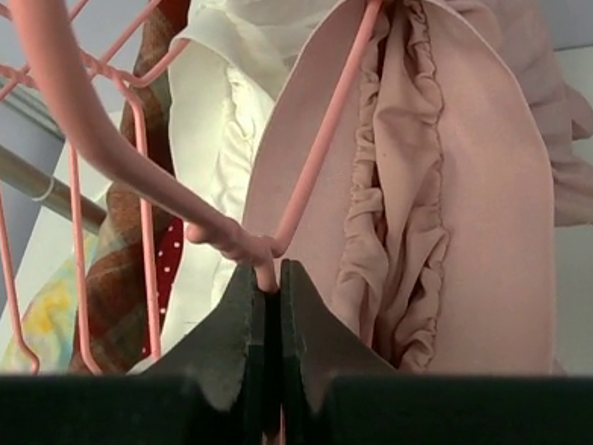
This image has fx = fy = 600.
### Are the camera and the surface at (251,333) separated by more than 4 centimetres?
yes

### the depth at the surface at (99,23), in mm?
approximately 767 millimetres

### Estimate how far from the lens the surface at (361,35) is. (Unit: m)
approximately 0.221 metres

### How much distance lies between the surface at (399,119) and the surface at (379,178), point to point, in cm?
approximately 2.5 centimetres

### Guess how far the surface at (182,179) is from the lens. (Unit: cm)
approximately 33.7 centimetres

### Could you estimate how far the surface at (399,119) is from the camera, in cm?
approximately 22.9 centimetres

